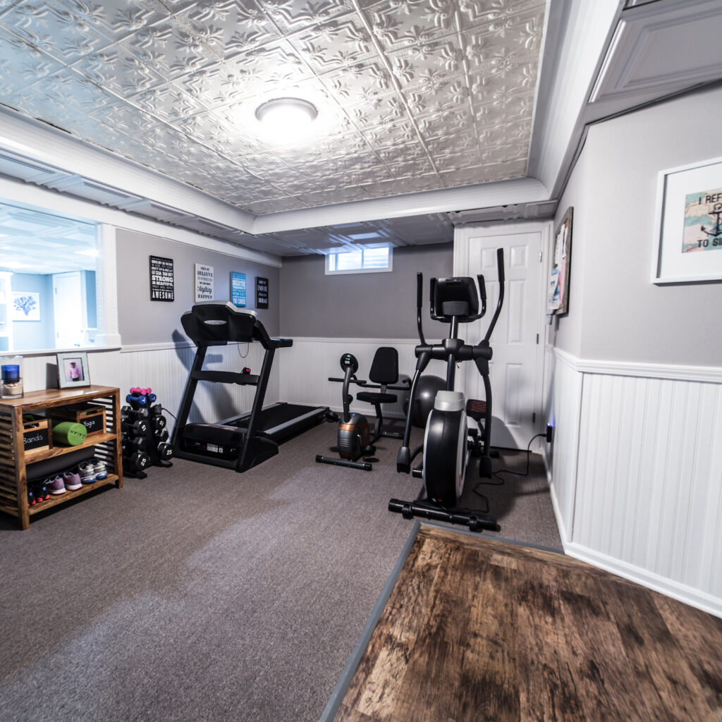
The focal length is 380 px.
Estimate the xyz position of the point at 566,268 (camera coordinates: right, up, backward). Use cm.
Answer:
(132, 60, -243)

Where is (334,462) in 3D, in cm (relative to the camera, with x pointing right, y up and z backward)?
(-24, -92, -340)

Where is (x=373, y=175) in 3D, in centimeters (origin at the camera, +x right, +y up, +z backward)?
(10, 152, -308)

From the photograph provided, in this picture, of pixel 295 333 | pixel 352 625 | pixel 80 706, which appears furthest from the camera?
pixel 295 333

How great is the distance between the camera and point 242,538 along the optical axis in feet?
7.29

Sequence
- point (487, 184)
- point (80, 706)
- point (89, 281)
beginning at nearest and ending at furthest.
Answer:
point (80, 706), point (487, 184), point (89, 281)

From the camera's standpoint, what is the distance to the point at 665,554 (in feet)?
5.83

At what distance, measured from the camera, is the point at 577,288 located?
211 cm

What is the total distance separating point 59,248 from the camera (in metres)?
5.72

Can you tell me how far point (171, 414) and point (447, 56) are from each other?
150 inches

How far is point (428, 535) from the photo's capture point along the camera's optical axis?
2.26 metres

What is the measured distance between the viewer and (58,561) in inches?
77.9

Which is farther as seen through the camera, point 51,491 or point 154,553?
point 51,491

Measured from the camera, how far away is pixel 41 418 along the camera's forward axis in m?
2.48

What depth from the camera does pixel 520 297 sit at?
3.74 meters

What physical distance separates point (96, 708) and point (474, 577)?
5.16 feet

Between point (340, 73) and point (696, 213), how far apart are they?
1.73 meters

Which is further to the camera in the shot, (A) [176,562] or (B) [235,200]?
(B) [235,200]

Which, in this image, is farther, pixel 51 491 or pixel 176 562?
pixel 51 491

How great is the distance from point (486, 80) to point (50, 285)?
374 inches

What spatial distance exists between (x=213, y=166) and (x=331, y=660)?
3.18 metres

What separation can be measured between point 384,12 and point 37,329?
31.0 ft

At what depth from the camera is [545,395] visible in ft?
11.9
